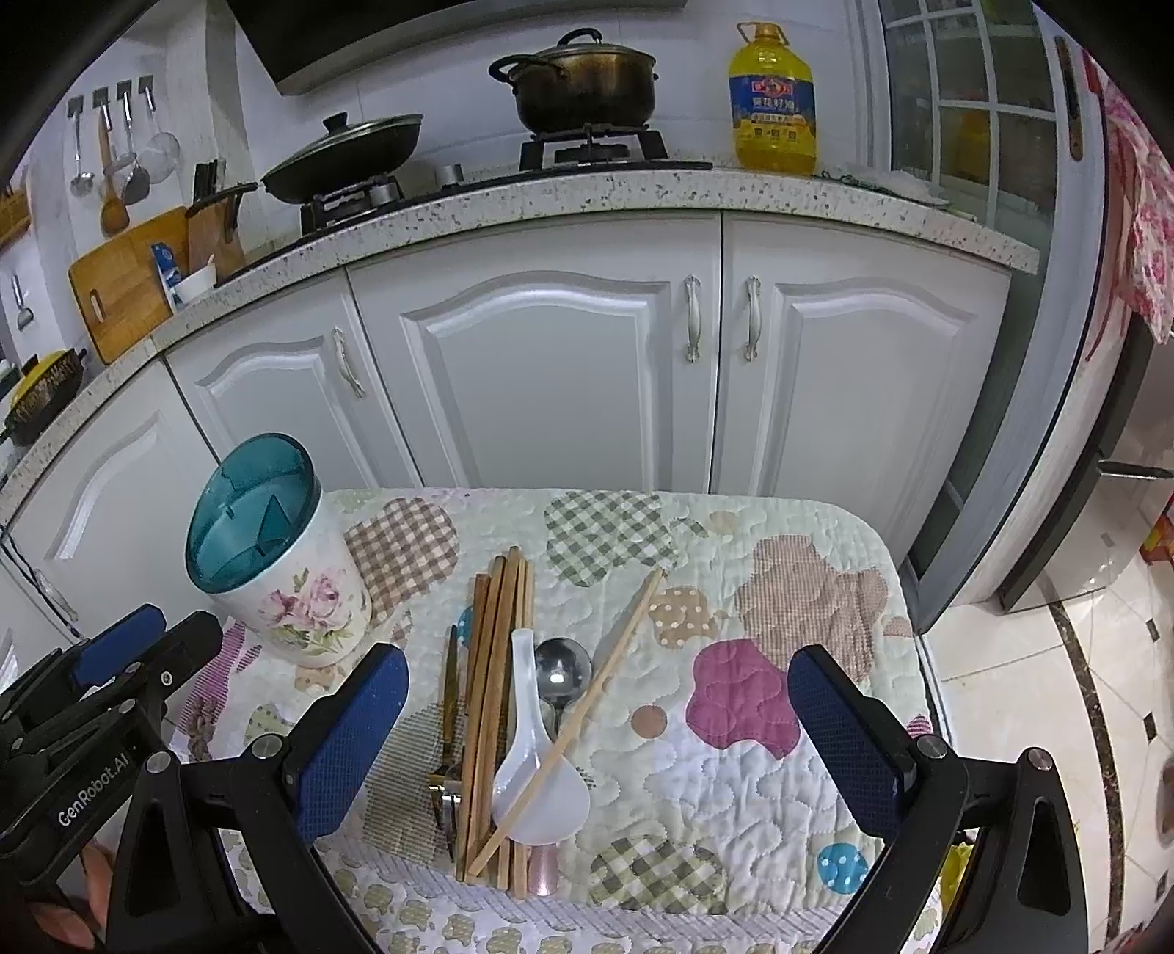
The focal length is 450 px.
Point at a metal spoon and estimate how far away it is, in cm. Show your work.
Pixel: (562, 668)
Opposite edges: (538, 688), (589, 683)
Size in the image = √((589 − 538)² + (688 − 683)²) = 51 px
Actual size ≈ 3.1 cm
Depth = focal length × actual size / size in the image = 450 × 3.1 / 51 = 27.4 cm
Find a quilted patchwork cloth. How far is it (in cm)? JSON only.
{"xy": [742, 698], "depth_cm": 24.8}
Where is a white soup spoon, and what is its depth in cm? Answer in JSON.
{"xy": [560, 803], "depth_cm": 20.7}
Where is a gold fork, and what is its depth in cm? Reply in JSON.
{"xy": [448, 705], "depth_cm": 26.1}
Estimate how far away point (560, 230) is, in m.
0.40
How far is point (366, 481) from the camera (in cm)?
67.5
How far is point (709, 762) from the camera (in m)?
0.22
